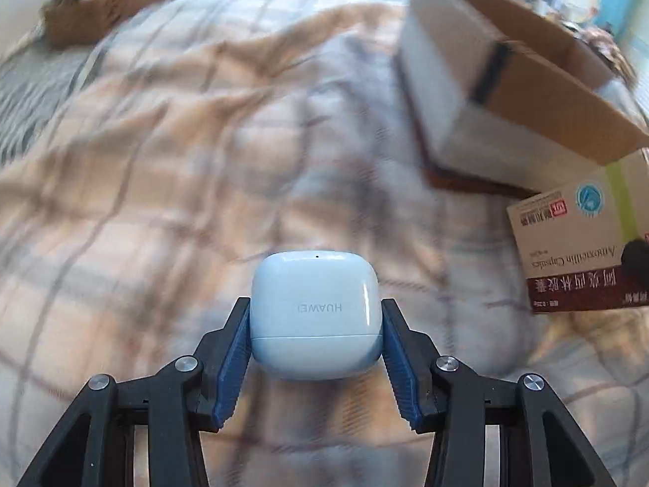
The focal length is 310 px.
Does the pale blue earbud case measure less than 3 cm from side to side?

No.

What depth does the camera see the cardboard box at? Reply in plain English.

About 11.3 cm from the camera.

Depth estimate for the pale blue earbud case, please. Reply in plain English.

Depth: 10.0 cm.

